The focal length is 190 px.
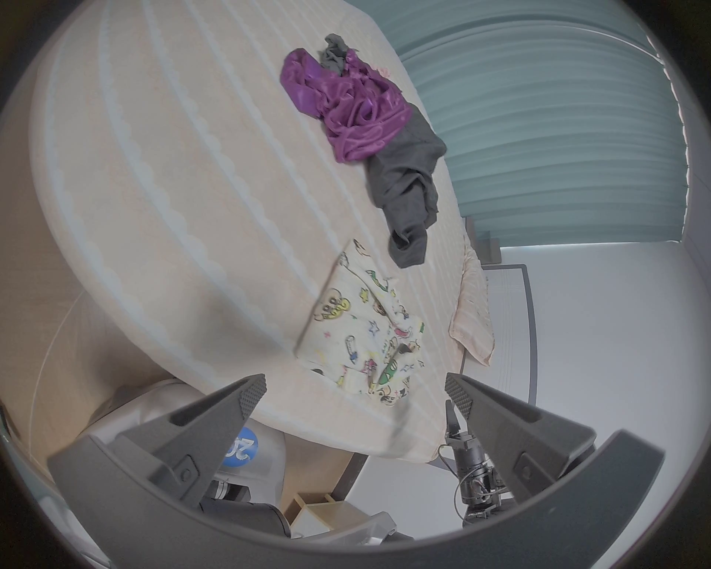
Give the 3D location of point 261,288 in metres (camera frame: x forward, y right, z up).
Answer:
(0.192, -0.099, -0.004)

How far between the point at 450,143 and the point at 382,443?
1.749 meters

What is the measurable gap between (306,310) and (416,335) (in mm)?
289

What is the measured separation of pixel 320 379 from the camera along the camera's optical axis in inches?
9.74

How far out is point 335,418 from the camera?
26.7 cm

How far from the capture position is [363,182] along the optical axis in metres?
0.338

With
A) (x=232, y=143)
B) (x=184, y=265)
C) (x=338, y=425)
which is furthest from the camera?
(x=338, y=425)

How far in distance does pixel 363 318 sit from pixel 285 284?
11.0cm

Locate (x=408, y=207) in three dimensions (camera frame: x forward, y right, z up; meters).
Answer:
(0.375, 0.111, 0.161)

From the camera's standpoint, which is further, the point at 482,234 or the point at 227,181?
the point at 482,234

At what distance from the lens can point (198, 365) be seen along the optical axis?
140mm

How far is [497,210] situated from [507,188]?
0.724 feet

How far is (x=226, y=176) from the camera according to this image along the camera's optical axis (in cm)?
15.8

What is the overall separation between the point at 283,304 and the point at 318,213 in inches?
5.22

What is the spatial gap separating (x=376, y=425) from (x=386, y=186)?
475 mm

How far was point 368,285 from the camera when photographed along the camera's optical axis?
27.8 centimetres

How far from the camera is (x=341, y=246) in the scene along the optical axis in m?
0.288

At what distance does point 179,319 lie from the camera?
0.130 meters

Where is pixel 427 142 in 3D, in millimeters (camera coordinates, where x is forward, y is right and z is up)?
(319, 145, 287)

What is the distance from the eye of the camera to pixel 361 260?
287mm

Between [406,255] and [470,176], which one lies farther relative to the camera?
[470,176]

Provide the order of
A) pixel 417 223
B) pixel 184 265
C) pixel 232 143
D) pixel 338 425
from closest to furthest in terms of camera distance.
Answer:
pixel 184 265 < pixel 232 143 < pixel 338 425 < pixel 417 223

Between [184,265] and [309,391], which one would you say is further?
[309,391]
